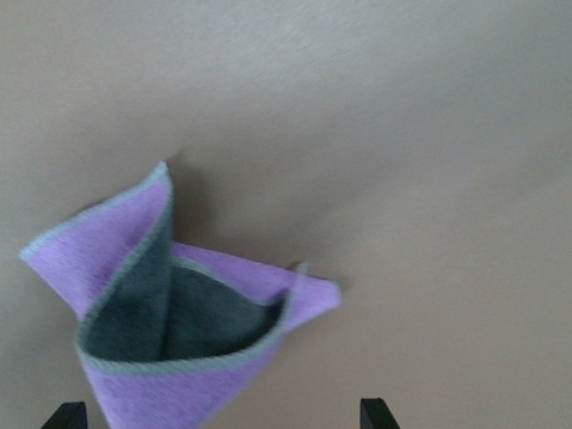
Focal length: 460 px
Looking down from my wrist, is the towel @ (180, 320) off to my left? Yes
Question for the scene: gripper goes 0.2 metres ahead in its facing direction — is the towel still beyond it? No
